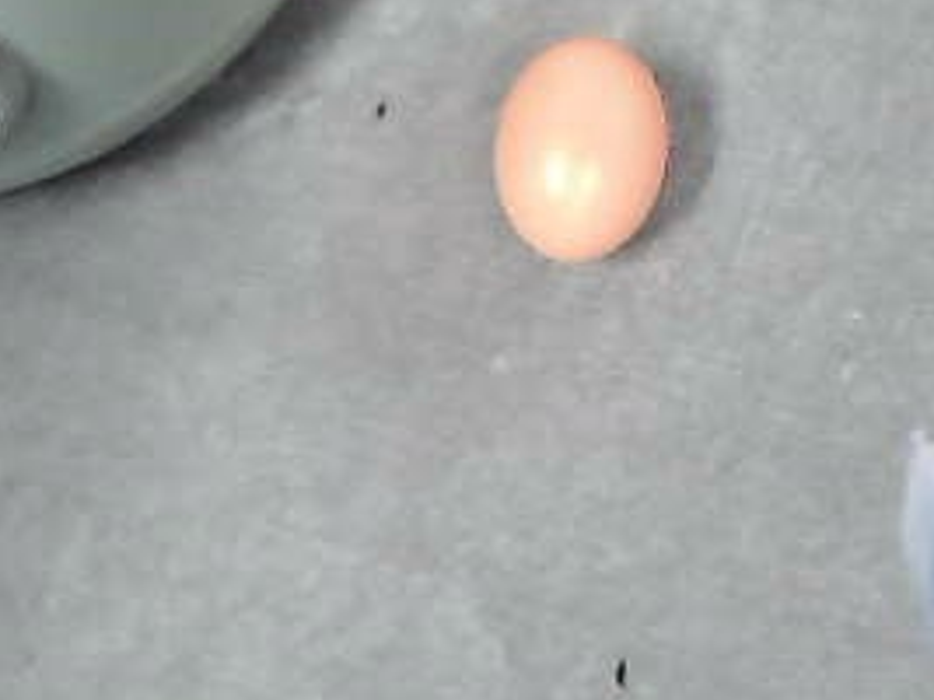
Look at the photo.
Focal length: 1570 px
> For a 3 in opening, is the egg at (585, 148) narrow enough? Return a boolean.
true
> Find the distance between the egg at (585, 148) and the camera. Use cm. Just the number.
38
